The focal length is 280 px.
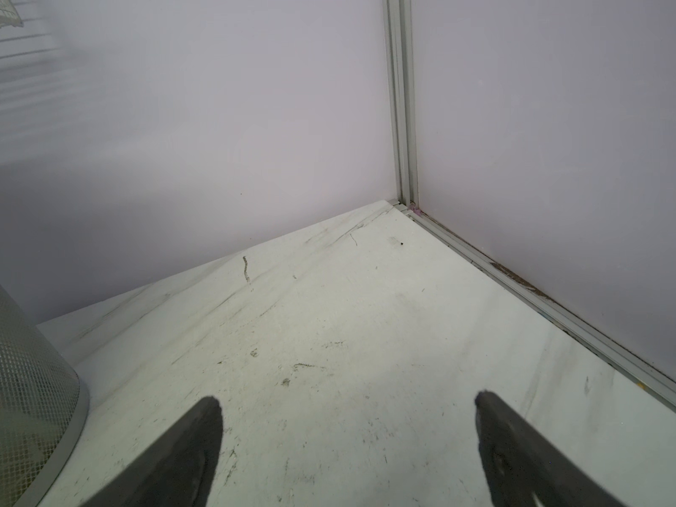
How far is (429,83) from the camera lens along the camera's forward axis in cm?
42.9

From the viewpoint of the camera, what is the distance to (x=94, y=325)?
0.41 metres

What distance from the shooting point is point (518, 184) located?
0.34m

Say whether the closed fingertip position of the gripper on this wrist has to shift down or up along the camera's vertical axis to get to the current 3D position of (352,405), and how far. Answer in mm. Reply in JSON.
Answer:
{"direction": "down", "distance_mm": 76}

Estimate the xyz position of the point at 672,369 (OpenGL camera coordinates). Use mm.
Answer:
(308, -100, -257)

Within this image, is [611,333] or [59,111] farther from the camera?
[59,111]

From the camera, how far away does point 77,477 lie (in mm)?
247

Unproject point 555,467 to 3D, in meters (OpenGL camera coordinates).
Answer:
(0.047, -0.043, -0.062)

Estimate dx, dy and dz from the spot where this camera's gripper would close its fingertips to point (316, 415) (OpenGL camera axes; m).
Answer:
(-0.019, -0.083, -0.154)

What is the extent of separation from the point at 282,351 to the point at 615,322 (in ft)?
1.15

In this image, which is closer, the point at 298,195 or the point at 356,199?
the point at 298,195

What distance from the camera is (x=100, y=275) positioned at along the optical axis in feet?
1.50

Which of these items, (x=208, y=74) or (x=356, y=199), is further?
(x=356, y=199)

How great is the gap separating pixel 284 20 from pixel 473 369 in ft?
1.53

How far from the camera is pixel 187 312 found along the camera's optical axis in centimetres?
39.2

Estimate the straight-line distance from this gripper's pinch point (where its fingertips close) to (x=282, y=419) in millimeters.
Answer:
187

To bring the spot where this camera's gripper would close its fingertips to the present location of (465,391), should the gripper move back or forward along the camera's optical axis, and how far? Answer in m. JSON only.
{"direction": "forward", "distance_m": 0.145}

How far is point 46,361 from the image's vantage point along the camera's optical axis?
0.26m

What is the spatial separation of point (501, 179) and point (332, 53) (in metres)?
0.30

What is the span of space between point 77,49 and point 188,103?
0.12 m

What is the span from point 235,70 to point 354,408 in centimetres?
42.7

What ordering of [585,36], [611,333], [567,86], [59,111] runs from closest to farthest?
[585,36] < [567,86] < [611,333] < [59,111]

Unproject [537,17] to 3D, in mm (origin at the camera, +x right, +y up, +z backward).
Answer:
(192, 212, -262)

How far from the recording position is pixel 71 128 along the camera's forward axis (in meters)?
0.37

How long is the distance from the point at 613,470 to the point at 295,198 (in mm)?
472

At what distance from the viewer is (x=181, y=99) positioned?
0.39 meters

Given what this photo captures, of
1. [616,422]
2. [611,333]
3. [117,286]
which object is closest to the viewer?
[616,422]
